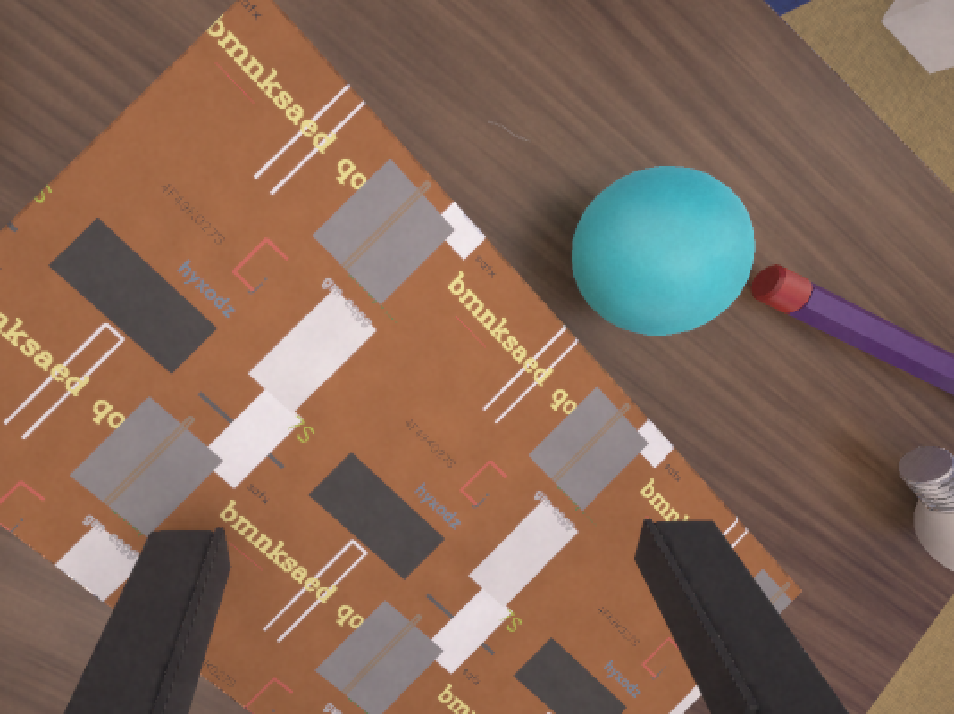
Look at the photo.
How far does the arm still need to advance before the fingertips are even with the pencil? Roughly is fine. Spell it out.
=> Six centimetres
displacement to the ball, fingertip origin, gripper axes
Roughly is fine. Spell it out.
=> Right: five centimetres, up: five centimetres, forward: three centimetres
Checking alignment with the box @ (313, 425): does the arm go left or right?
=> Left
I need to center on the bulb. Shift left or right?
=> Right
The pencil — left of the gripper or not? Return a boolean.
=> False
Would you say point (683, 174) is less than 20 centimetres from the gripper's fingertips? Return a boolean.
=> True
